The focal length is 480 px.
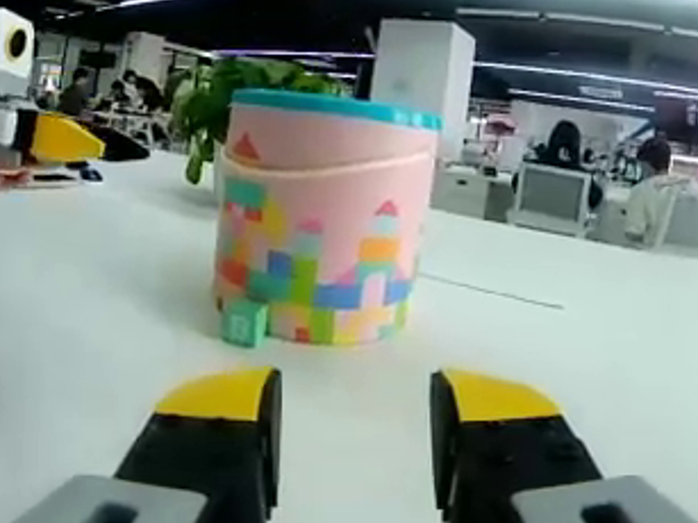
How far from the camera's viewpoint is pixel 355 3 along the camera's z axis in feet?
16.11

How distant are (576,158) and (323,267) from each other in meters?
2.69

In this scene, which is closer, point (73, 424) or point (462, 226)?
point (73, 424)

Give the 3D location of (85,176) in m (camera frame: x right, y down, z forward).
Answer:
(-0.566, -0.159, 0.903)

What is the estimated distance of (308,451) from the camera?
0.857 feet

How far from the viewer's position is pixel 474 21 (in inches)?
192.13

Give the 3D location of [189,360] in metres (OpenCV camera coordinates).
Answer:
(-0.115, 0.077, 0.337)

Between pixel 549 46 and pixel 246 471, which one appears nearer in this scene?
pixel 246 471

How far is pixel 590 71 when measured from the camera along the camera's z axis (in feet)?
16.23

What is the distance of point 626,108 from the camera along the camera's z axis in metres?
4.92

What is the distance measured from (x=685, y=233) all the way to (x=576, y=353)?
2.19 meters

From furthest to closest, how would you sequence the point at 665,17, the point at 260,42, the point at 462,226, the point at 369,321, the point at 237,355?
1. the point at 260,42
2. the point at 665,17
3. the point at 462,226
4. the point at 369,321
5. the point at 237,355

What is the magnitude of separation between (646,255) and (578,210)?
174.1 centimetres

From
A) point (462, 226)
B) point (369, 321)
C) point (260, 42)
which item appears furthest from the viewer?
point (260, 42)

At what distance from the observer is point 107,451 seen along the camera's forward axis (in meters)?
0.22

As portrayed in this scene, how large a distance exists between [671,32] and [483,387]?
18.756ft

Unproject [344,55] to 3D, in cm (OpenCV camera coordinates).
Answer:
(-4.4, -237.2, 516.6)

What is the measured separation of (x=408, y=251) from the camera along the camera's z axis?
1.368ft

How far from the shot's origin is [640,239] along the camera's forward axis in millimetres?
2306

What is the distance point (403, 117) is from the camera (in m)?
0.36

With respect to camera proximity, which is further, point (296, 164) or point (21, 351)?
point (296, 164)

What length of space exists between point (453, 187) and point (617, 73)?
3.46 meters

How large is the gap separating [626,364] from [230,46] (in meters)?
5.59
